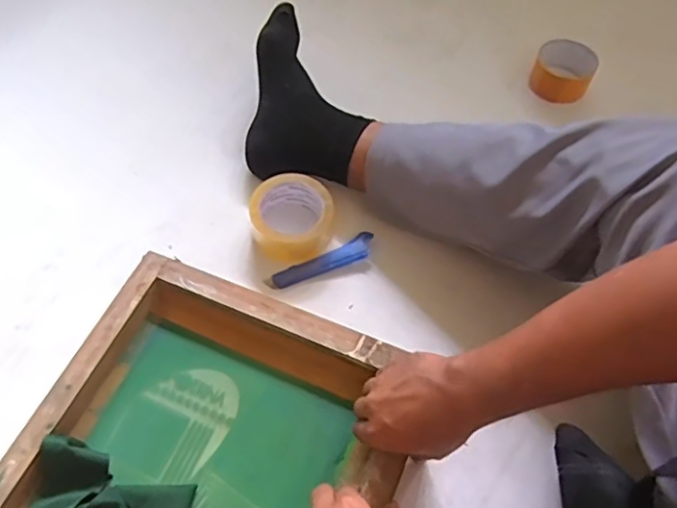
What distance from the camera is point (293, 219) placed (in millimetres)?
734

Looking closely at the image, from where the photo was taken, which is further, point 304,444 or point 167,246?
point 167,246

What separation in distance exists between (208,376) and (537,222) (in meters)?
0.382

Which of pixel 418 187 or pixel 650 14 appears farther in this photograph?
pixel 650 14

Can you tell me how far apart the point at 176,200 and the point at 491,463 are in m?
0.492

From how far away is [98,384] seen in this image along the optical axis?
1.953 feet

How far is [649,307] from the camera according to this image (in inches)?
14.77

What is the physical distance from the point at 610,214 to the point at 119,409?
51.8 cm

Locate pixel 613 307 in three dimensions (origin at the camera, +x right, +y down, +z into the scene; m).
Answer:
(0.179, 0.035, 0.392)

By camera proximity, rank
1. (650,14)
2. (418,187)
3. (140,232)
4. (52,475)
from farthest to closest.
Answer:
1. (650,14)
2. (140,232)
3. (418,187)
4. (52,475)

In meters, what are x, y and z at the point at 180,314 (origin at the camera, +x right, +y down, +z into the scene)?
(-0.179, 0.068, 0.640)

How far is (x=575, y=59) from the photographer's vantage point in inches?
32.92

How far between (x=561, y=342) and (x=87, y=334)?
50.0 cm

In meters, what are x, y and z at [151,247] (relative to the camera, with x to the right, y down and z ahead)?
(-0.236, -0.008, 0.709)

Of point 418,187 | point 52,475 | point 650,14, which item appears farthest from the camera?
point 650,14

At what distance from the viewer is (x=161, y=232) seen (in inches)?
28.38

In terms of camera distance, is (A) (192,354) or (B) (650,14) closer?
(A) (192,354)

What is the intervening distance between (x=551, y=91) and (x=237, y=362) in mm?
571

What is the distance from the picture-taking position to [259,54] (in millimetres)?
752

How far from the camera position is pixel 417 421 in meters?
0.495

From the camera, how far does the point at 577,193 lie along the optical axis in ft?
1.808

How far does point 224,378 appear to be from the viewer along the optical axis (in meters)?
0.629

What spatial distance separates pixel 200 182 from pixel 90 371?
0.951ft
